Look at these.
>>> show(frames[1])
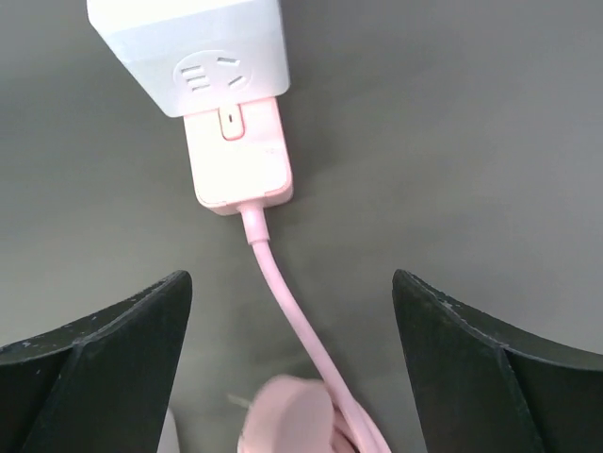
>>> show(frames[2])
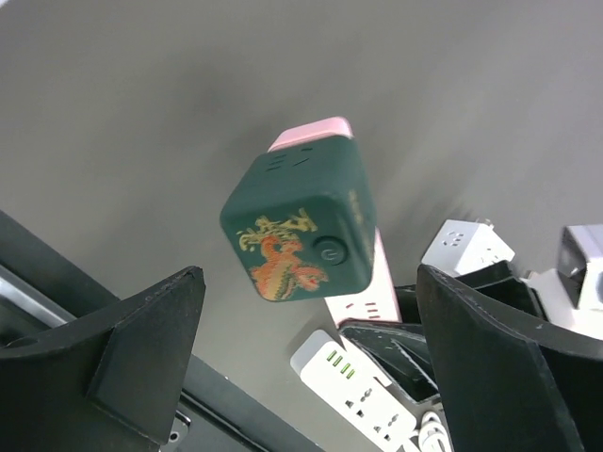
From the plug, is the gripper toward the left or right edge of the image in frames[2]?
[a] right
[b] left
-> [b] left
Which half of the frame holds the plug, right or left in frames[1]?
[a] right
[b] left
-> [b] left
